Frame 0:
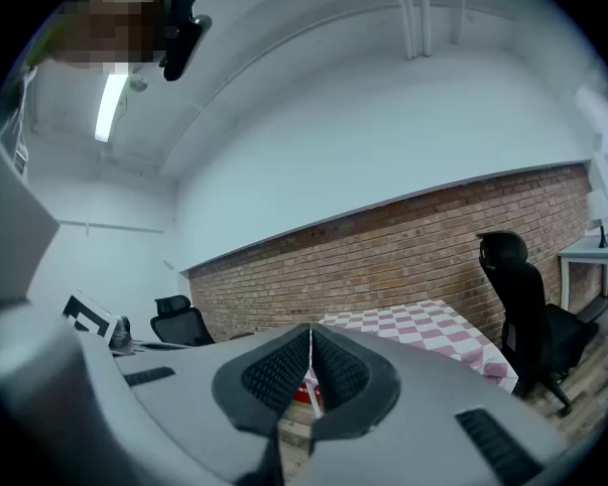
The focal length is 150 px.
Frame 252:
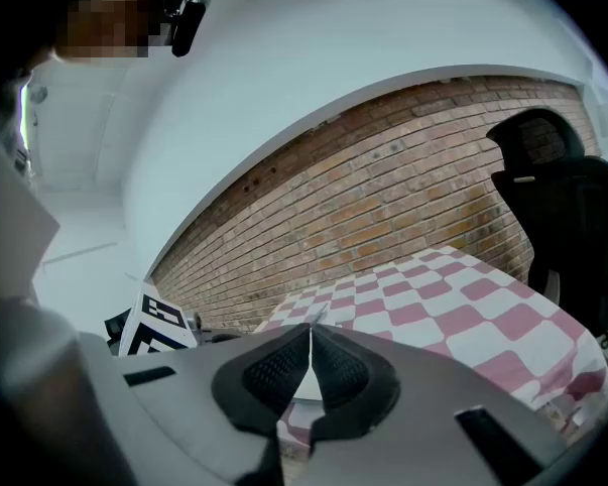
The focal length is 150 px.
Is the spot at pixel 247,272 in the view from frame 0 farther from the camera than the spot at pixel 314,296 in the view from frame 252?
yes
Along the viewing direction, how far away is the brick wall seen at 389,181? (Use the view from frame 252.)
0.55 m
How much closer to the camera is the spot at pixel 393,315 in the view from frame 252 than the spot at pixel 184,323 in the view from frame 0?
0.80 m
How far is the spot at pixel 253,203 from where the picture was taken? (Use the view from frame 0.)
1.33 m
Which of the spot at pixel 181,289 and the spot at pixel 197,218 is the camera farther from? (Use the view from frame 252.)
the spot at pixel 181,289
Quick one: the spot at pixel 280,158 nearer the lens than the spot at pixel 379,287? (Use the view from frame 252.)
no
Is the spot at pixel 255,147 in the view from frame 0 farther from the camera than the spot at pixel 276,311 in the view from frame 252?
yes
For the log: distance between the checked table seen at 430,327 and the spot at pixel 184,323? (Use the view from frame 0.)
1.82 m
